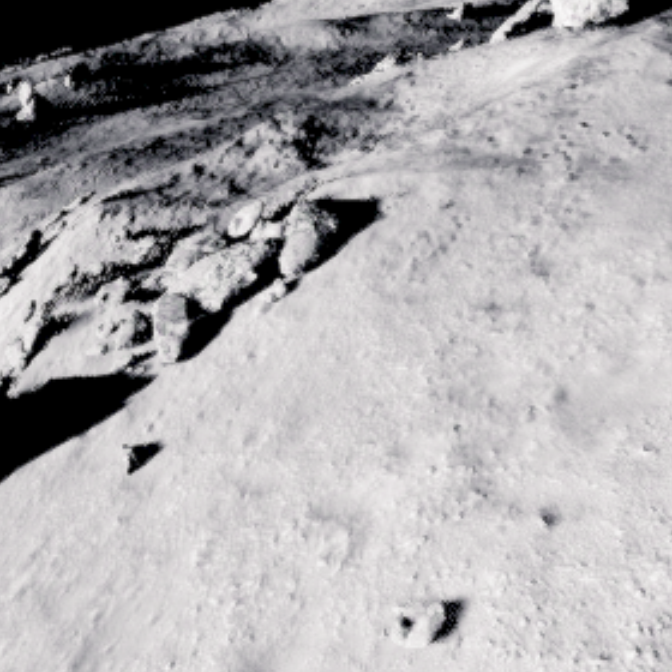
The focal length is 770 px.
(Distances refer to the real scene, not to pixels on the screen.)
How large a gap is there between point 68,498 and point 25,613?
2617mm

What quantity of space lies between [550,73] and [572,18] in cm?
265

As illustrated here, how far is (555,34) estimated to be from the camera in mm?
25873

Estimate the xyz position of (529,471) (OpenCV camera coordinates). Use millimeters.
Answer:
(1886, 1345, 7685)

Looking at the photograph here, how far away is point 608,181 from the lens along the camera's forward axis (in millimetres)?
13008

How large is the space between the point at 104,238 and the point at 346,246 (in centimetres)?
985

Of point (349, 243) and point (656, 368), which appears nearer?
point (656, 368)

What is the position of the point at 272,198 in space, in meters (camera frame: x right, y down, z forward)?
(-1.62, -3.41, 19.05)

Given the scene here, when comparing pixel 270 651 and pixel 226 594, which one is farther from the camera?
pixel 226 594

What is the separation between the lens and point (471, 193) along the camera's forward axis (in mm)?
14732

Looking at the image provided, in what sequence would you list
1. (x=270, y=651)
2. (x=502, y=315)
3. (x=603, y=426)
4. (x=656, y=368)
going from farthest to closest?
(x=502, y=315), (x=656, y=368), (x=603, y=426), (x=270, y=651)

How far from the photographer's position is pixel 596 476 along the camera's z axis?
723 cm

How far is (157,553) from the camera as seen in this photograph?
9774 mm

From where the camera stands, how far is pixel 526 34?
2763 centimetres

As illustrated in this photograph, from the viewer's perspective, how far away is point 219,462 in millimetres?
10909

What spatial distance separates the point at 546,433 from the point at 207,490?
469cm

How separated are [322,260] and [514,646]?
32.5 ft

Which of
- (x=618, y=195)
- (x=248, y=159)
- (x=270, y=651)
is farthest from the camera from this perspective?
(x=248, y=159)

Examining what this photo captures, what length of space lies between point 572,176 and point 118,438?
9.13 metres

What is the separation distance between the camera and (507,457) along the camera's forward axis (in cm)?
804

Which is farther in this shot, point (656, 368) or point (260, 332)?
point (260, 332)

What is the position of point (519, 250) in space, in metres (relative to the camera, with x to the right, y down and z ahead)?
(2.83, -1.32, 12.24)

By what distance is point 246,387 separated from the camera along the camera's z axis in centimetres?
1252
